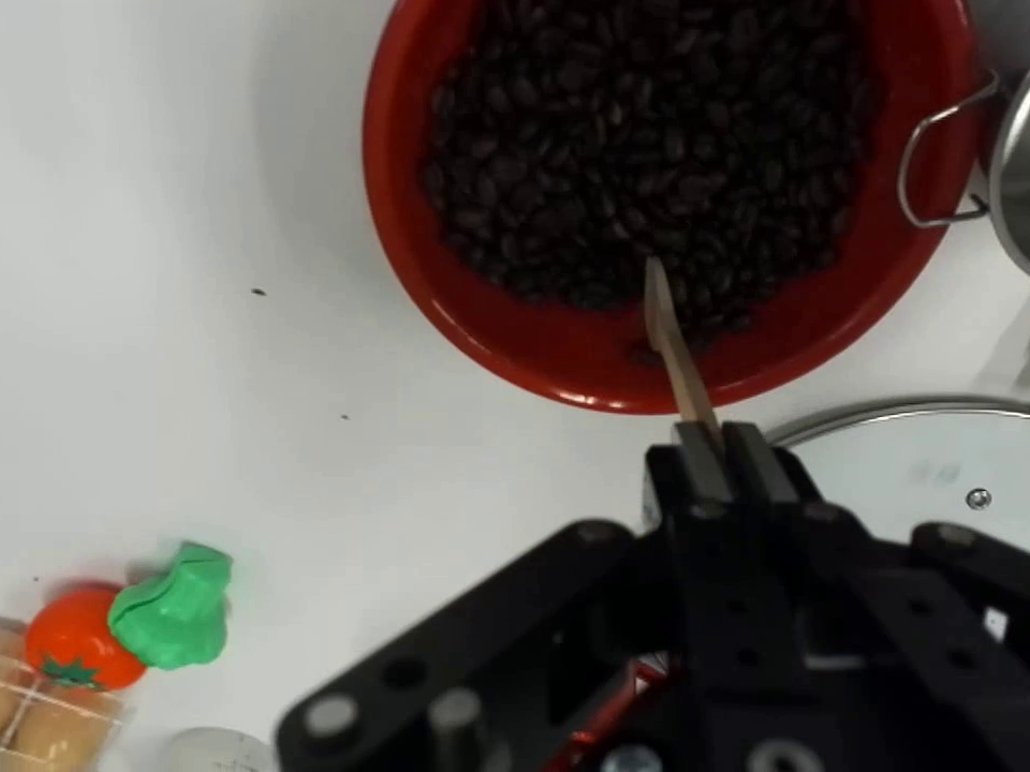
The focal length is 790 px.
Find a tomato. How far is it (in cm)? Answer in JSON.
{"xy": [76, 628], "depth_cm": 39.8}
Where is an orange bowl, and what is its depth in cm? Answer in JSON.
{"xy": [516, 359], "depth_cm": 26.6}
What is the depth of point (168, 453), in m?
0.364
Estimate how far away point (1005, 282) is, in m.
0.291
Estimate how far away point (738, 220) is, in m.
0.269
